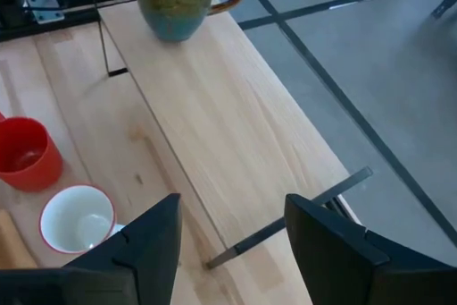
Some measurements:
Operator: Would shifting the gripper to the left, as the camera sees it, shrink its sideways misalignment with the red mug at (17, 153)? Return JSON.
Robot: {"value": "yes"}
Operator: If I nudge the white red-rimmed ceramic mug at (77, 221) horizontally to increase its separation from the gripper, does it move left or right? Return JSON.
Robot: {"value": "left"}
Operator: The red mug at (17, 153) lands on which side, left or right, if the image is flipped top-to-bottom? Return JSON.
Robot: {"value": "left"}
Operator: If this photo were cut into a left photo and a right photo, which one, right or left, would the white red-rimmed ceramic mug at (77, 221) mostly fit into? Return JSON.
Robot: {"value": "left"}
